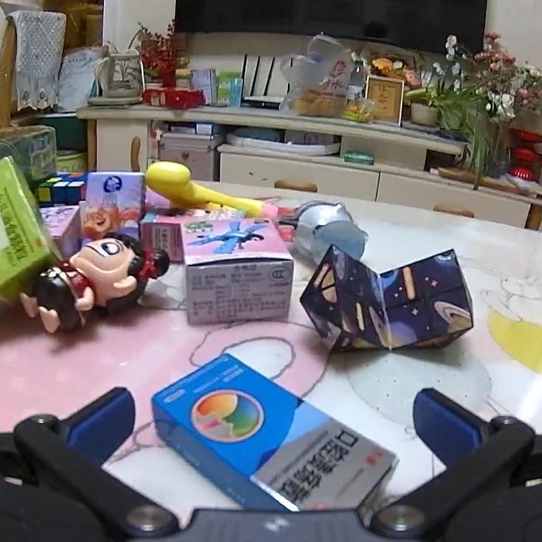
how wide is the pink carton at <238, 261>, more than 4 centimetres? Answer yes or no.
yes
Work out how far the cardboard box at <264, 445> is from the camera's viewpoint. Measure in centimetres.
roughly 16.1 centimetres
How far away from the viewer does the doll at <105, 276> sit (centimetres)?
roughly 25.0 centimetres
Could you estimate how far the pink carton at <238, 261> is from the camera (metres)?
roughly 0.254 metres
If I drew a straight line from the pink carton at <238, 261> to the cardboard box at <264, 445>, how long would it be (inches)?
roughly 4.8 inches
